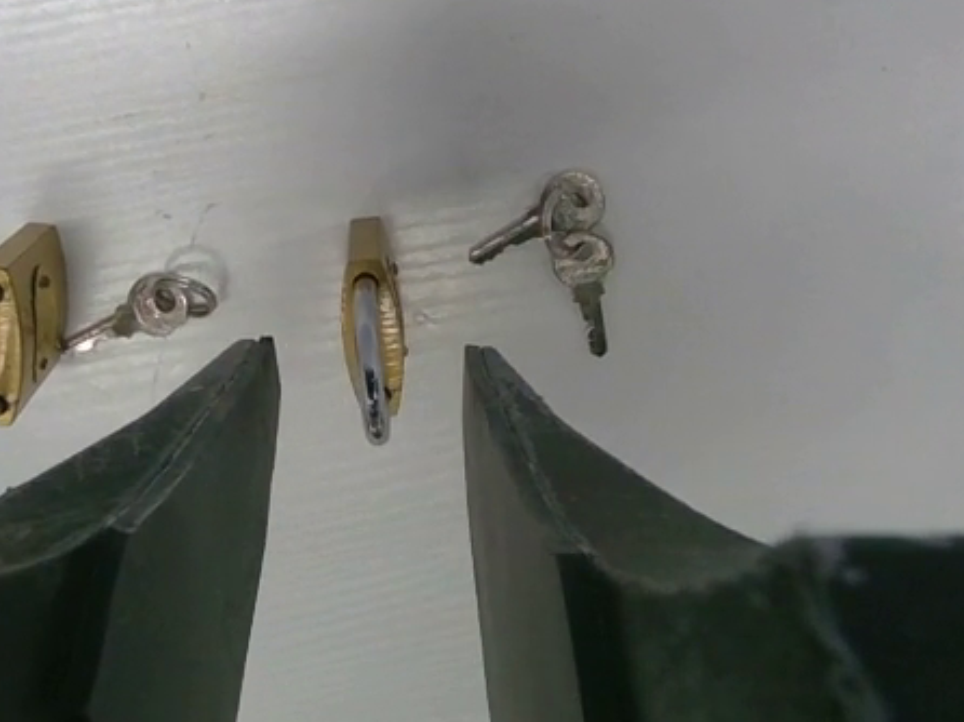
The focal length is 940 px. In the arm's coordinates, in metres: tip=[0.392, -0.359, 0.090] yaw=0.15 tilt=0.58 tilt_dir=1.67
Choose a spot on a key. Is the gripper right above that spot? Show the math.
Key: pixel (576, 249)
Going straight down, the gripper lands at: (374, 245)
Error right in the image ≈ 0.048 m
Error up in the image ≈ -0.005 m
Image right, in the arm's axes = (cos(yaw), sin(yaw)) = (cos(0.15), sin(0.15)) = (0.989, 0.149)
Image up, in the arm's axes = (-sin(yaw), cos(yaw)) = (-0.149, 0.989)
Move = error right × image right + error up × image up = 0.048 × (0.989, 0.149) + (-0.005) × (-0.149, 0.989) = (0.048, 0.002) m
Goal = tip + move = (0.392, -0.359) + (0.048, 0.002) = (0.440, -0.357) m
Distance to move = √(0.048² + 0.002²) = 0.048 m
Lined up (within 0.02 m)? 0.048 ≥ 0.02, so no
